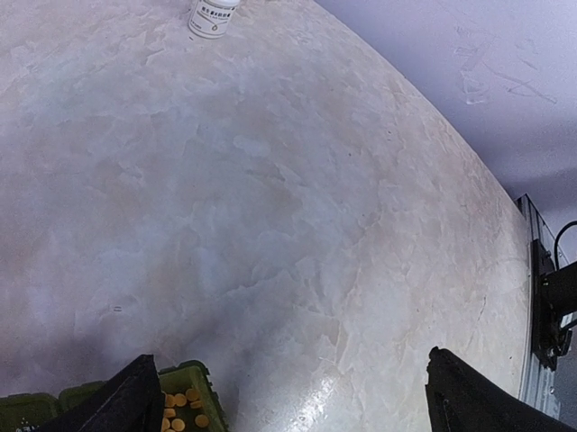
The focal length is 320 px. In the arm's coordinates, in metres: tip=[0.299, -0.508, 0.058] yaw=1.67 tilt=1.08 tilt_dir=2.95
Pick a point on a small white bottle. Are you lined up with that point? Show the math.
Small white bottle: pixel (211, 15)
Where the gripper would land, going straight down: (241, 378)
Gap right in the image ≈ -0.056 m
Gap up in the image ≈ 0.244 m
Image right, in the arm's axes = (cos(yaw), sin(yaw)) = (cos(1.67), sin(1.67)) = (-0.099, 0.995)
Image up, in the arm's axes = (-sin(yaw), cos(yaw)) = (-0.995, -0.099)
Move = gap right × image right + gap up × image up = -0.056 × (-0.099, 0.995) + 0.244 × (-0.995, -0.099) = (-0.237, -0.080) m
New position = tip + move = (0.299, -0.508) + (-0.237, -0.080) = (0.062, -0.588) m
Length of the move = √((-0.237)² + (-0.080)²) = 0.250 m
Lined up (within 0.02 m)? 0.250 ≥ 0.02, so no
